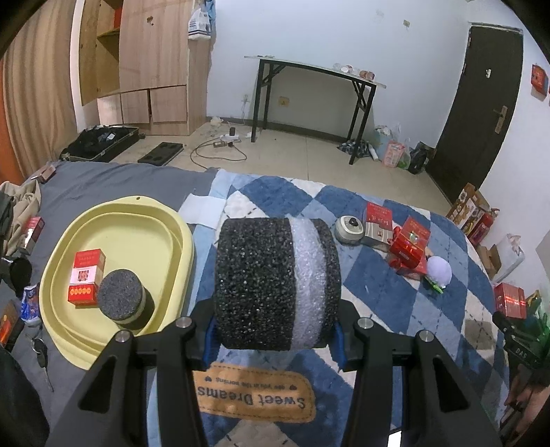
- Nearer to camera: the spot at pixel (224, 276), or the pale purple ball at pixel (438, 272)?
- the spot at pixel (224, 276)
- Camera-wise, the spot at pixel (338, 228) or the blue checked blanket at pixel (373, 291), which is closer?
- the blue checked blanket at pixel (373, 291)
- the spot at pixel (354, 112) vs the yellow tray at pixel (136, 221), which is further away
- the spot at pixel (354, 112)
- Need to know how much deeper the spot at pixel (429, 182) is than the spot at pixel (106, 269). Roughly is fine.
- 154 centimetres
